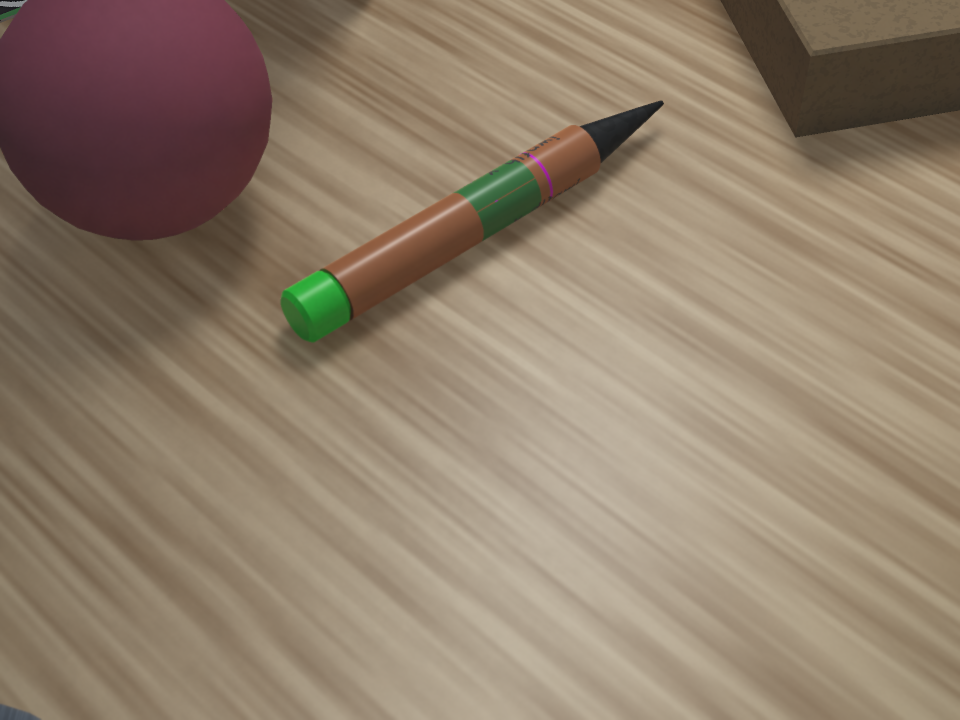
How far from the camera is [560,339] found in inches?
11.04

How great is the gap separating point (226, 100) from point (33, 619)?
0.342ft

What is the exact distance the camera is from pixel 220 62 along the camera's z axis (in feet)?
0.885

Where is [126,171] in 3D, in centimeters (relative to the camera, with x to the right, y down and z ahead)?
(-6.8, -3.6, 26.6)

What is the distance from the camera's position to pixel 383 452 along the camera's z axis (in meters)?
0.263

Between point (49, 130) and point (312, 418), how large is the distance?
7.4cm

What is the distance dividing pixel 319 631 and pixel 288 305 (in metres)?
0.070

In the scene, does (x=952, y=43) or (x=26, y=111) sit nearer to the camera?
(x=26, y=111)

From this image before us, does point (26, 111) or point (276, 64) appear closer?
point (26, 111)

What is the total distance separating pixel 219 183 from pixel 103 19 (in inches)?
1.50

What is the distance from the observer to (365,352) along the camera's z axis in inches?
11.01

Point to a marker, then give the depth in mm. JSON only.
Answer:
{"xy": [454, 224], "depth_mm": 287}

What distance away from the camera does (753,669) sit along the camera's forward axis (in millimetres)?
232

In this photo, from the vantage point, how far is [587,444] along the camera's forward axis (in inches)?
10.36

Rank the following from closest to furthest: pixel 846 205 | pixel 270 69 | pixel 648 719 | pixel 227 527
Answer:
1. pixel 648 719
2. pixel 227 527
3. pixel 846 205
4. pixel 270 69

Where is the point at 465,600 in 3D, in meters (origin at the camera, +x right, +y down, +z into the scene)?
(-0.003, 0.042, 0.242)

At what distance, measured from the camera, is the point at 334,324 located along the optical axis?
0.277 meters

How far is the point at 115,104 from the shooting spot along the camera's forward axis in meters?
0.260
